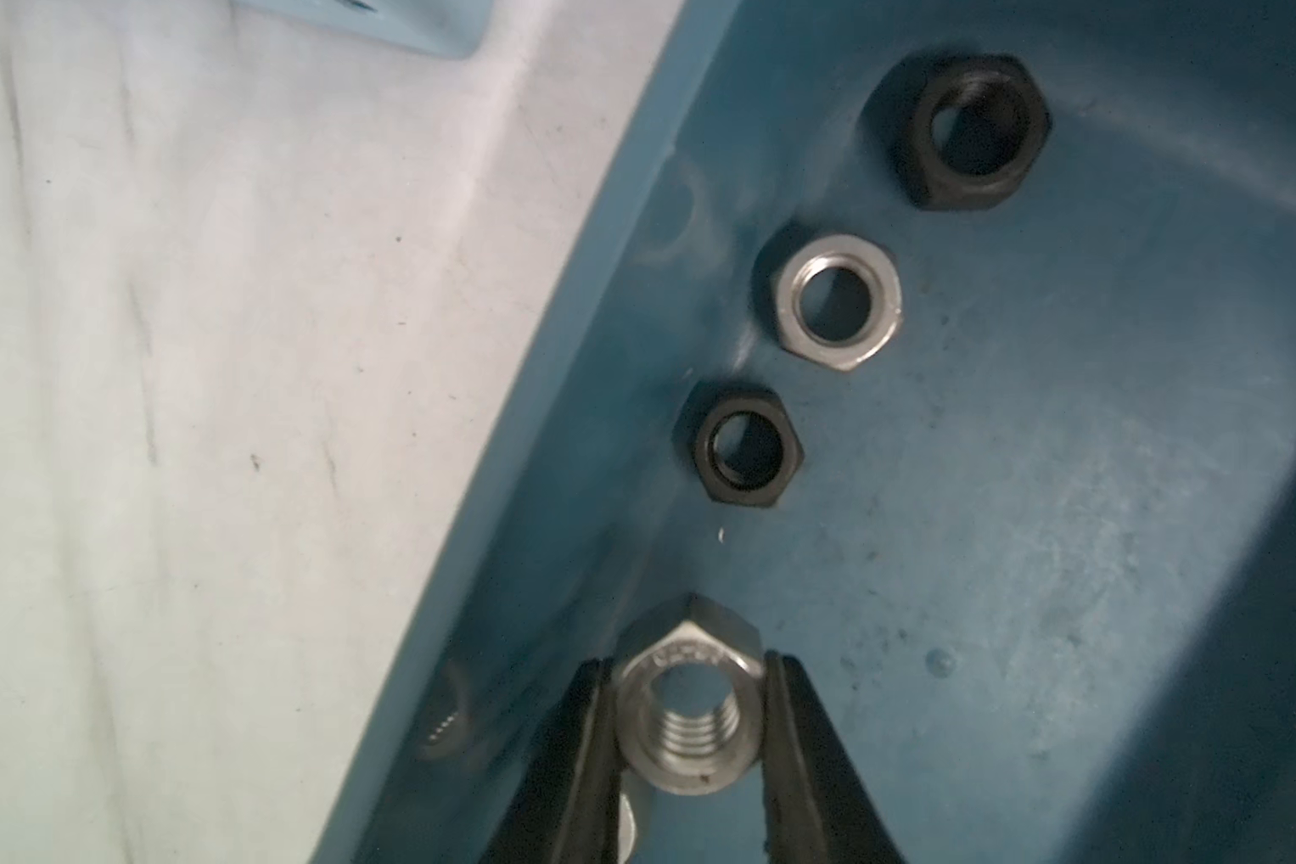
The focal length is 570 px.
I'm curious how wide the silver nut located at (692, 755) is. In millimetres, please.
approx. 21 millimeters

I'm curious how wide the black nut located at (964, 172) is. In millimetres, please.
approx. 22 millimeters

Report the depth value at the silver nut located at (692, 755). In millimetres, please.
approx. 84 millimeters

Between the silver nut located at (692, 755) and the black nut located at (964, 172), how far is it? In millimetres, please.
approx. 105 millimeters

